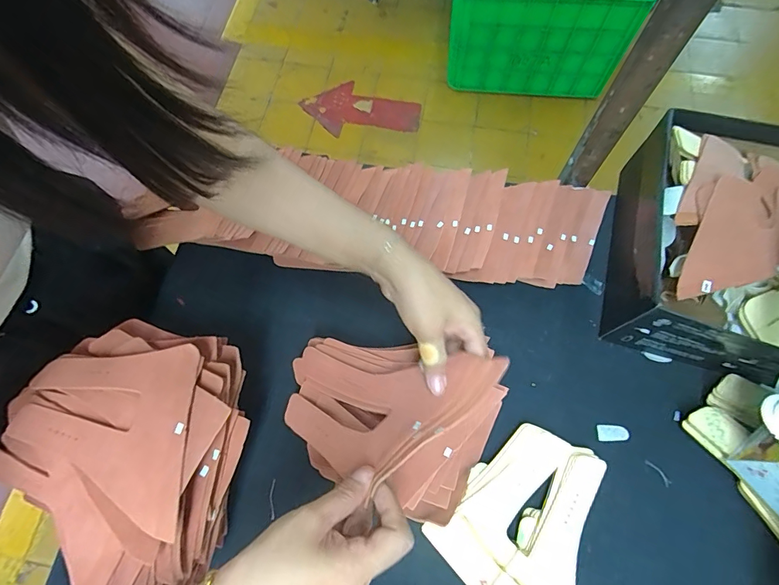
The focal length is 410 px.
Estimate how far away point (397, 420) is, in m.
0.321
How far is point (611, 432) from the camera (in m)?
0.443
